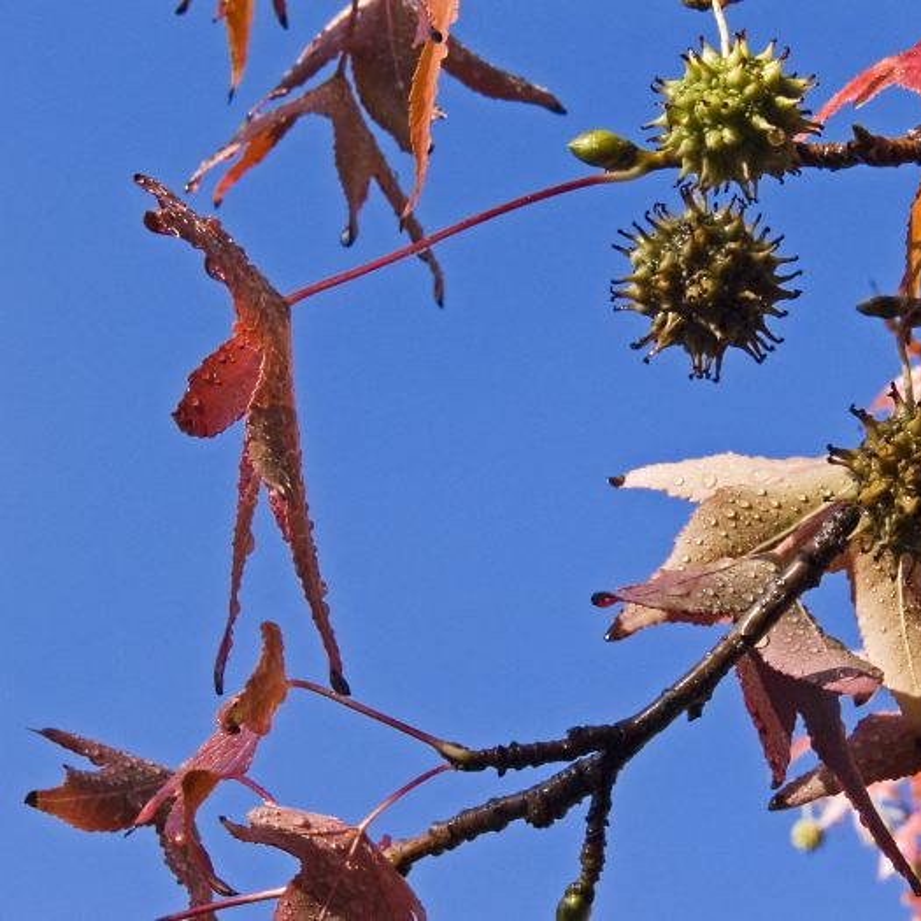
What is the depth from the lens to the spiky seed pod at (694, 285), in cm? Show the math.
Edge pixels: (609, 289), (801, 291)
True size parallel to the image plane: about 4.1 cm
Size in the image = sqrt((801 - 609)^2 + (291 - 289)^2) = 192 px
Focal length: about 1790 px
Distance from the camera = focal length * true size / size in the image = 1790 * 4.1 / 192 = 38.2 cm
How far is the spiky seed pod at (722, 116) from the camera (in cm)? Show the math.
Edge pixels: (647, 128), (816, 128)
True size parallel to the image plane: about 3.4 cm
Size in the image = 816 - 647 = 169 px
Distance from the camera = focal length * true size / size in the image = 1790 * 3.4 / 169 = 36.0 cm
